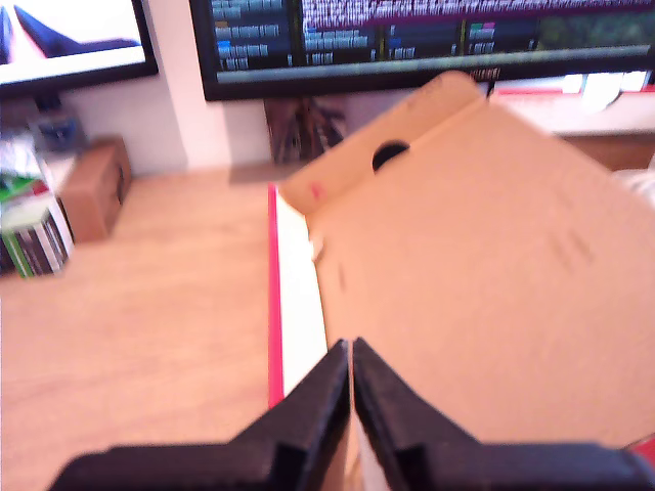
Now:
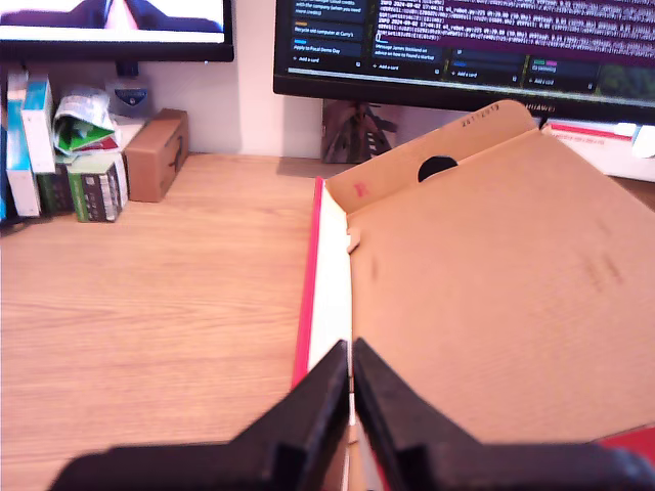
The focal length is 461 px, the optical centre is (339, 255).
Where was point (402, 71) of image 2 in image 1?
[337, 57]
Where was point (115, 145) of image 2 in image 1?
[46, 188]
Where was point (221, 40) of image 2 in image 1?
[141, 58]
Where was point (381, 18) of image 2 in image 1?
[305, 5]
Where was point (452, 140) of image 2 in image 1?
[401, 123]
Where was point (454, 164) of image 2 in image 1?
[407, 147]
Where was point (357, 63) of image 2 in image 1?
[289, 56]
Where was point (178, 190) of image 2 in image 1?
[126, 223]
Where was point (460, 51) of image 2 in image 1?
[393, 27]
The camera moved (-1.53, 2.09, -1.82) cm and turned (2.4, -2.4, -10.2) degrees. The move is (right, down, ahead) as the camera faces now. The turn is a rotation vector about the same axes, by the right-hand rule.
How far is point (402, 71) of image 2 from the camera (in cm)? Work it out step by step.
Same point in image 1: (337, 57)
Lens distortion: small
Corrected for the turn = (337, 57) rotated by (-2.4, 2.4, 10.2) degrees = (389, 83)
Disparity in x = 389 - 402 = -13 px
Pixels from centre = 389 - 339 = 50 px
Depth = (focal length * move right - pixels from centre * move ahead) / disparity = (461 * (-1.53) - 50 * (-1.82)) / (-13) = (-705.33 - (-91)) / (-13) = -614.33 / (-13) = 47.3 cm
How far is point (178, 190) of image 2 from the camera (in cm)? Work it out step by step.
Same point in image 1: (126, 223)
Lens distortion: small
Corrected for the turn = (126, 223) rotated by (-2.4, 2.4, 10.2) degrees = (157, 208)
Disparity in x = 157 - 178 = -21 px
Pixels from centre = 157 - 339 = -182 px
Depth = (focal length * move right - pixels from centre * move ahead) / disparity = (461 * (-1.53) - (-182) * (-1.82)) / (-21) = (-705.33 - 331.24) / (-21) = -1036.57 / (-21) = 49.4 cm
